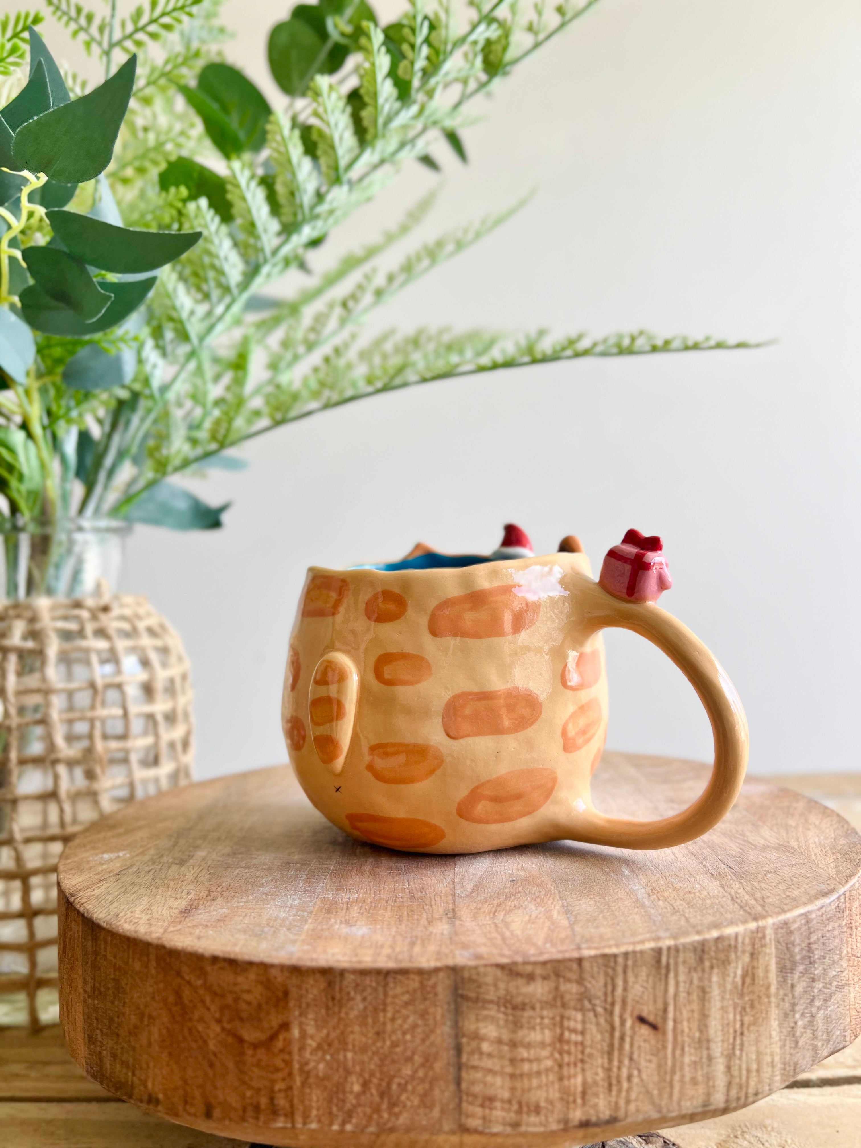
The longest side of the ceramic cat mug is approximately 14.4 cm.
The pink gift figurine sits 40.7 cm from the camera.
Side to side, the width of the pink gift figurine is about 2.2 cm.
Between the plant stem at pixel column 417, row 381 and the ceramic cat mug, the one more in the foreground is the ceramic cat mug.
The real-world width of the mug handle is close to 5.8 cm.
